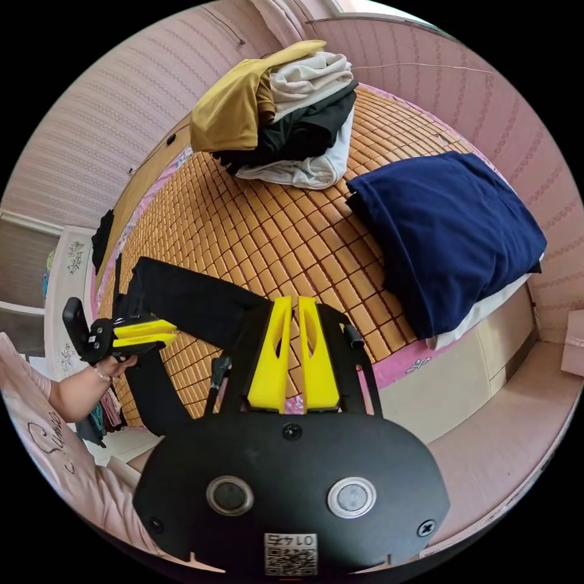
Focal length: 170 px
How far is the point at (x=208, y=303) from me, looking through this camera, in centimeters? about 27.3 centimeters
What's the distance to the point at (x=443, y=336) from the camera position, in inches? about 5.5 inches
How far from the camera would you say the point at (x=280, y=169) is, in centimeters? about 25.2 centimeters
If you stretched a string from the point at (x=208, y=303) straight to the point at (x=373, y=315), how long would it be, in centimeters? about 25.6 centimeters
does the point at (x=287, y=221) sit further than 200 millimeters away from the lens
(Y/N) Y
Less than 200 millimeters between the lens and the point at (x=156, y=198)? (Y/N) N
